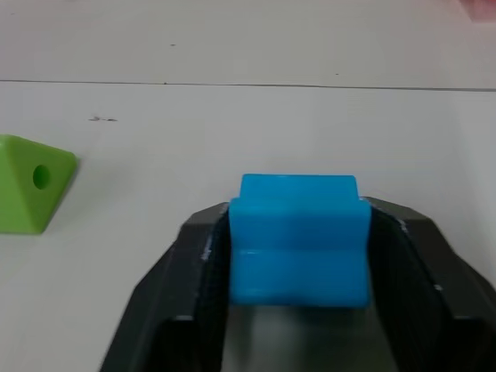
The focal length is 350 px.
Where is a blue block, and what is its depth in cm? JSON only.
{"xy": [298, 238], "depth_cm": 8.1}
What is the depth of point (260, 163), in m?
0.122
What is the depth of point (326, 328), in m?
0.086
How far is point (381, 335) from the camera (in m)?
0.083
